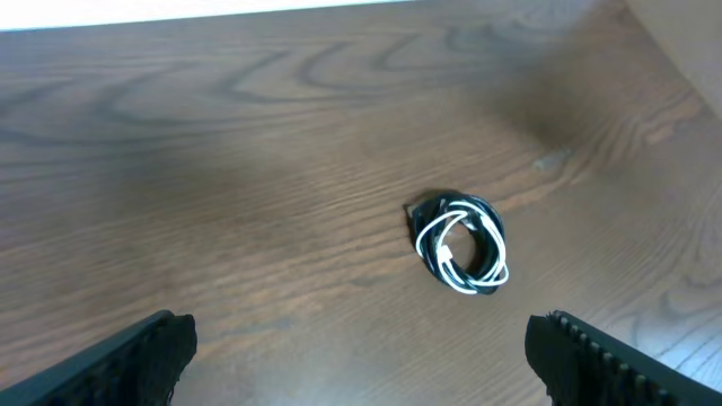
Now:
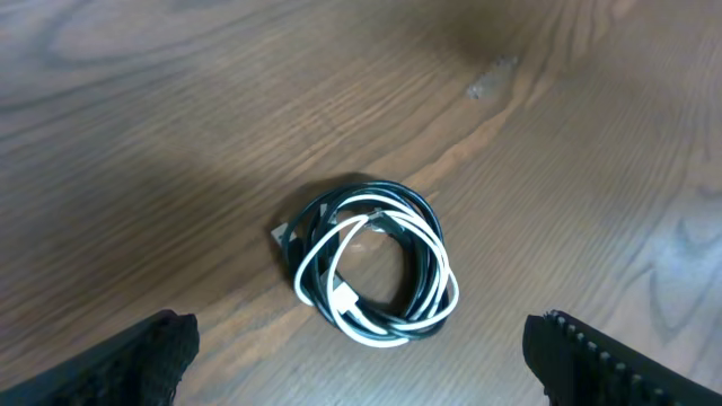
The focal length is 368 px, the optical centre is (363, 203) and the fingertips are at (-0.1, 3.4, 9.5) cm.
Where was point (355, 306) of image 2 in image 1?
[449, 261]
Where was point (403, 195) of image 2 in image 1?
[487, 209]
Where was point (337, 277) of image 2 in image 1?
[443, 242]
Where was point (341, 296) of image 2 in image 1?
[444, 251]
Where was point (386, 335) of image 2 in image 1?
[463, 285]
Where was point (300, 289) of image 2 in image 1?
[419, 242]
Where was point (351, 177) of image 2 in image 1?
[454, 192]
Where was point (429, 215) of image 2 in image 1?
[499, 226]
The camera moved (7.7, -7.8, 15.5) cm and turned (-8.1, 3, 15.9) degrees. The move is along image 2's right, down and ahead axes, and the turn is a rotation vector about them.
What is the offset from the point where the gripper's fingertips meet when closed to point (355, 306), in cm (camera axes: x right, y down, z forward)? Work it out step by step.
In image 1: (449, 261)
Lens distortion: small
Corrected for the turn = (449, 261) rotated by (8.1, -3, -15.9) degrees = (434, 186)
Disparity in y = 186 − 306 = -120 px
Pixels from centre = 186 − 203 = -17 px
Depth = (focal length × move down − pixels from centre × move ahead) / disparity = (368 × (-7.8) − (-17) × 15.5) / (-120) = (-2870.4 − (-263.5)) / (-120) = -2606.9 / (-120) = 21.7 cm
Right of the camera = (x − centre x) × depth / focal length = (355 − 363) × 21.7 / 368 = -0.5 cm
Down from the camera = (y − centre y) × depth / focal length = (306 − 203) × 21.7 / 368 = 6.1 cm
From the fingertips = (right, down, depth) − fingertips = (-0.5, 6.1, 21.7) − (-0.1, 3.4, 9.5) = (-0.4, 2.7, 12.2) cm
Is that point where the fingertips would close? no
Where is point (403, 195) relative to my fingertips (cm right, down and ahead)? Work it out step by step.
In image 1: (487, 209)
Lens distortion: small
Corrected for the turn = (487, 209) rotated by (8.1, -3, -15.9) degrees = (457, 126)
Disparity in y = 126 − 195 = -69 px
Pixels from centre = 126 − 203 = -77 px
Depth = (focal length × move down − pixels from centre × move ahead) / disparity = (368 × (-7.8) − (-77) × 15.5) / (-69) = (-2870.4 − (-1193.5)) / (-69) = -1676.9 / (-69) = 24.3 cm
Right of the camera = (x − centre x) × depth / focal length = (403 − 363) × 24.3 / 368 = 2.6 cm
Down from the camera = (y − centre y) × depth / focal length = (195 − 203) × 24.3 / 368 = -0.5 cm
From the fingertips = (right, down, depth) − fingertips = (2.6, -0.5, 24.3) − (-0.1, 3.4, 9.5) = (2.7, -3.9, 14.8) cm
Is that point where the fingertips would close? no
